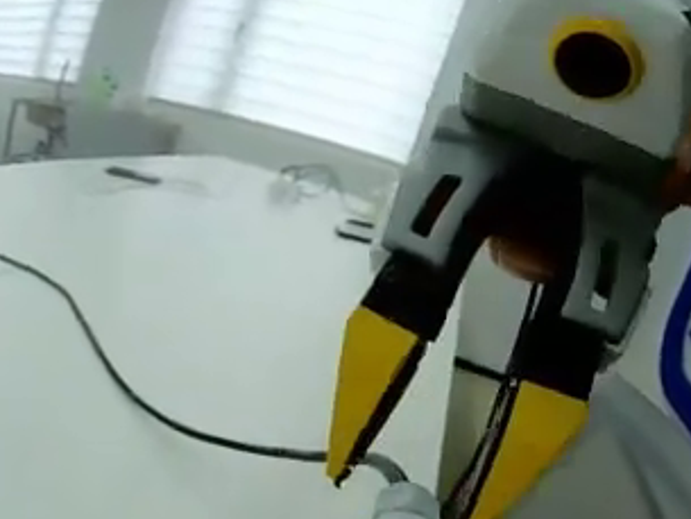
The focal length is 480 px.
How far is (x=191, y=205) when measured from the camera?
1.13 m

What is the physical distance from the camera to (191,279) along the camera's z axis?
68.0 centimetres

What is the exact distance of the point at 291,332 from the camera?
60.2 cm

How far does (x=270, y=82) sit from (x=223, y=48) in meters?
0.42

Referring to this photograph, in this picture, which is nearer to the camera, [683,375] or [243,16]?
[683,375]

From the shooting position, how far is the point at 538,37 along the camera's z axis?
0.12 m

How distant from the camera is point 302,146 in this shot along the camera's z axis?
2566mm

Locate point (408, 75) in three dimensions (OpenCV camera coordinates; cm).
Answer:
(30.3, -95.0, 232.6)

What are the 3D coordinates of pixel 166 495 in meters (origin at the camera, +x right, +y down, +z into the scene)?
(-0.128, 0.157, 0.286)

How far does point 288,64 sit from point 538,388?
267.0 centimetres

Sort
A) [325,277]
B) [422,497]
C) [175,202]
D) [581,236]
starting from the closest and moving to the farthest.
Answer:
[422,497], [581,236], [325,277], [175,202]

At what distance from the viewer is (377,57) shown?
2.36m

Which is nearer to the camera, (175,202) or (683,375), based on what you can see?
(175,202)

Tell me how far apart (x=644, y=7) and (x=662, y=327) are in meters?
2.38

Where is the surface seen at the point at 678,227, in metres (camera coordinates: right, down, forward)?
(1.574, -0.206, 1.897)

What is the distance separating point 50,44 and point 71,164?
9.285 feet

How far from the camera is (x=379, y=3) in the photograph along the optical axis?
7.552 feet

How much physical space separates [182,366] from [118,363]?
0.215ft

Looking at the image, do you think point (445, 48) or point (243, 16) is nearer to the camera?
point (445, 48)

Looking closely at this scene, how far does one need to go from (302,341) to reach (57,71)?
370.8 cm

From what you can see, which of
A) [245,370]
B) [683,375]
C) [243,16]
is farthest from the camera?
[243,16]

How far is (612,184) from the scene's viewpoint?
0.483 ft

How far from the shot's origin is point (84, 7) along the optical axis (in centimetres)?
291.1
